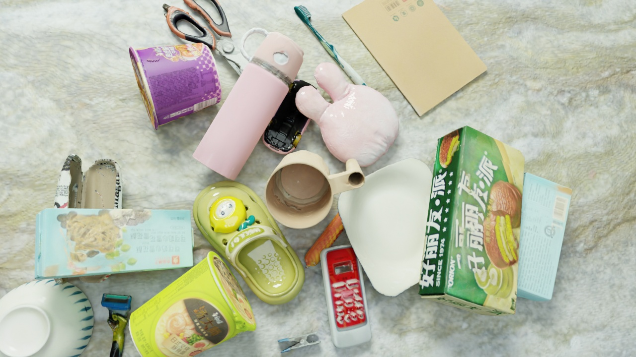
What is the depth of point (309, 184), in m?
0.55
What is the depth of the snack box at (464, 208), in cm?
62.7
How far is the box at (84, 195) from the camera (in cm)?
58.5
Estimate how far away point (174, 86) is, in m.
0.57
